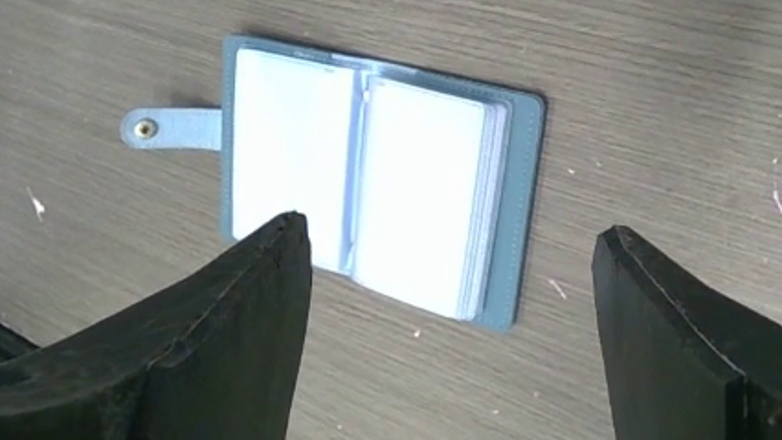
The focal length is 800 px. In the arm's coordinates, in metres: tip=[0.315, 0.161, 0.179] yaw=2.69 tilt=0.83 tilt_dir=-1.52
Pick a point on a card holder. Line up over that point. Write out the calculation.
Card holder: at (382, 176)
Where the gripper would land: (671, 118)
Error right in the picture ~ -0.120 m
Error up in the picture ~ -0.032 m
Picture right, in the arm's axes = (cos(yaw), sin(yaw)) = (cos(2.69), sin(2.69)) = (-0.900, 0.436)
Picture up, in the arm's axes = (-sin(yaw), cos(yaw)) = (-0.436, -0.900)
Move = error right * picture right + error up * picture up = -0.120 * (-0.900, 0.436) + (-0.032) * (-0.436, -0.900) = (0.122, -0.024) m
Target = tip + move = (0.315, 0.161) + (0.122, -0.024) = (0.437, 0.137) m
Distance to move = sqrt(0.122**2 + (-0.024)**2) = 0.124 m
Lined up to begin with (within 0.02 m)? 0.124 >= 0.02, so no
